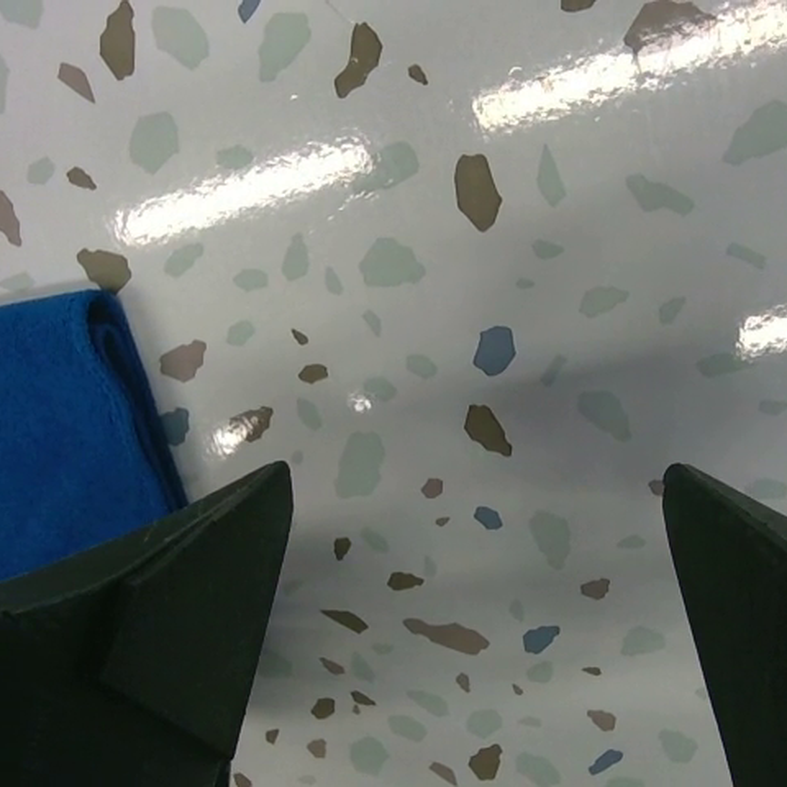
| side shift to align with the blue towel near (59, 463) | Left: 149 millimetres |
| measured depth of the blue towel | 227 millimetres |
